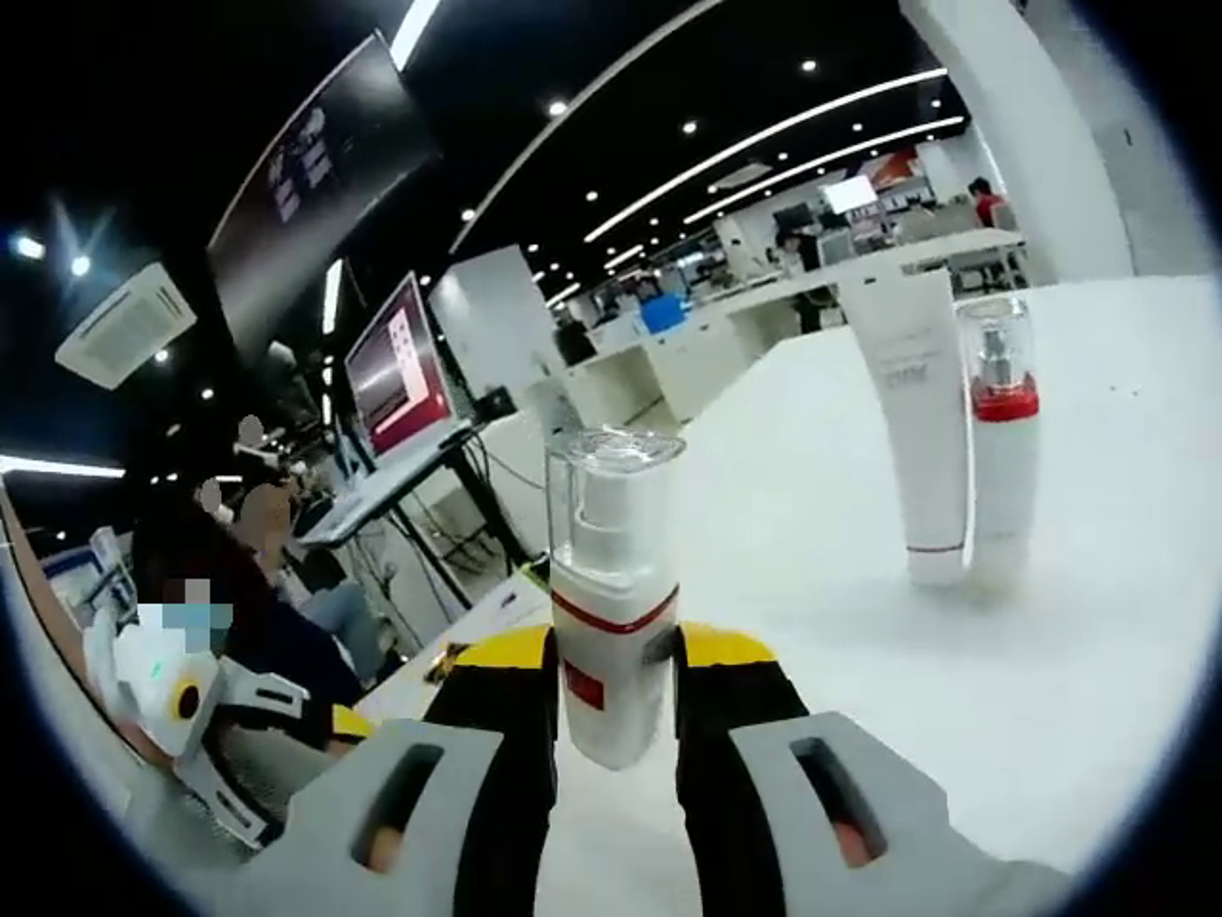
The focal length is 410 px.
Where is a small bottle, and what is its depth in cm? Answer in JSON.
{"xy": [613, 568], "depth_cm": 9.0}
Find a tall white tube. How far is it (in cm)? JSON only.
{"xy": [902, 316], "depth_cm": 14.6}
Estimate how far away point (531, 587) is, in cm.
43.4
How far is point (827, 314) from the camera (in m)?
3.374
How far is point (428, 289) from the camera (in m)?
4.627
